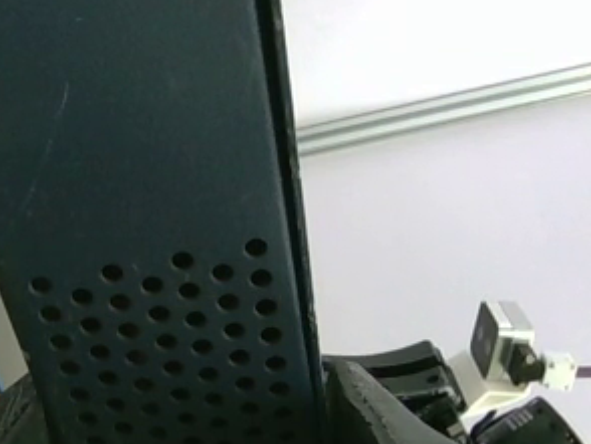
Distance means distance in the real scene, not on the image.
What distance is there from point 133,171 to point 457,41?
2.758 feet

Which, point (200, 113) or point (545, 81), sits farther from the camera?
point (545, 81)

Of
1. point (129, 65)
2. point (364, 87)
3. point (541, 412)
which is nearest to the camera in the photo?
point (129, 65)

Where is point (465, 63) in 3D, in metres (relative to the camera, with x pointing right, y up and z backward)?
(0.193, 0.182, -0.959)

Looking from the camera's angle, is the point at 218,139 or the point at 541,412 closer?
the point at 218,139

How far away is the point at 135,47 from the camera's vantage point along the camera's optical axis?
0.306ft

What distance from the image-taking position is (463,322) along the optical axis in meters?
0.99

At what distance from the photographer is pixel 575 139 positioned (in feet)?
3.44

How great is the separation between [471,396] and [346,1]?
41.2 centimetres

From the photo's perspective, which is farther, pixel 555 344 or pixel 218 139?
pixel 555 344

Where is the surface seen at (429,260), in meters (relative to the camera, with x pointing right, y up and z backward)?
(0.164, -0.049, -1.011)

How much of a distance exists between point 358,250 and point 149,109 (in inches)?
36.29

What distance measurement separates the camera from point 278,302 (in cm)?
11.3

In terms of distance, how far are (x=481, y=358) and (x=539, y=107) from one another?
613mm

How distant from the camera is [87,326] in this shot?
0.11 metres

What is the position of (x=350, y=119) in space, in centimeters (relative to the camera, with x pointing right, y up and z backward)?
(6.7, 12.9, -102.7)

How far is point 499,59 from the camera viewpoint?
96.6 cm

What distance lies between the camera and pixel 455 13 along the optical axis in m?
0.83

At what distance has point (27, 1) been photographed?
8.9 centimetres

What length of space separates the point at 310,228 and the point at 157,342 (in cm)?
90.6

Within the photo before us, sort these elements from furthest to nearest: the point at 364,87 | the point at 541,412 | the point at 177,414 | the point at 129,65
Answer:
the point at 364,87, the point at 541,412, the point at 177,414, the point at 129,65

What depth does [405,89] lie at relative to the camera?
992mm

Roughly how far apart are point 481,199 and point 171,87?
0.97m
